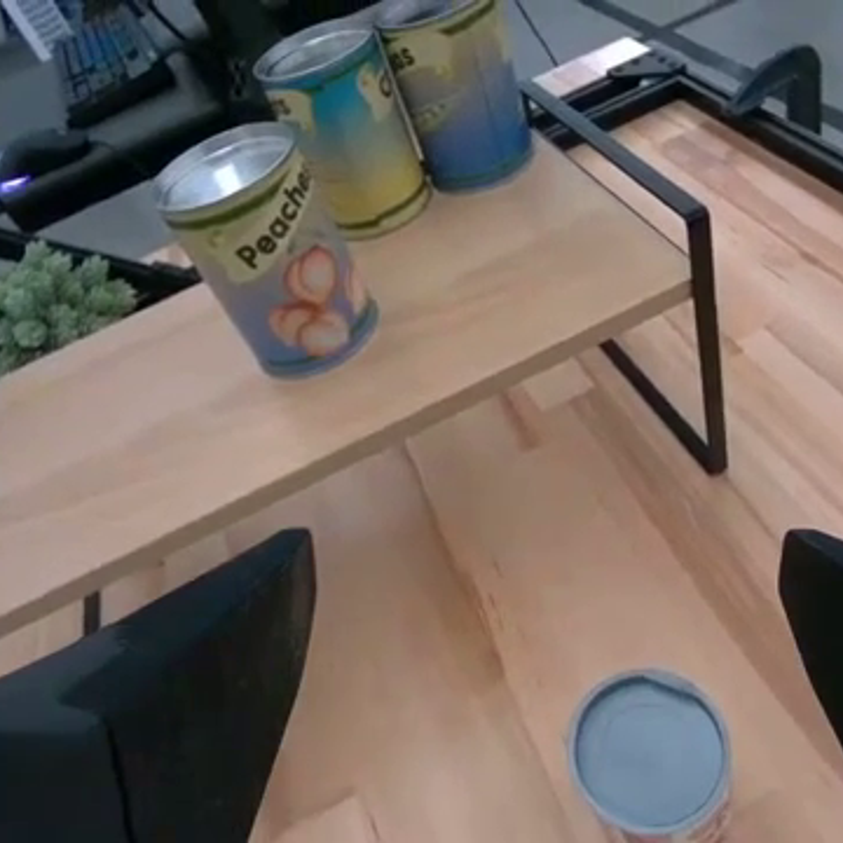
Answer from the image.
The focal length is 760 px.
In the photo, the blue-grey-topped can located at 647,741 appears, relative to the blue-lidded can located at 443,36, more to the right.
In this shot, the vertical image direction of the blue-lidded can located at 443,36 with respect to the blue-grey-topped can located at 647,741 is up.
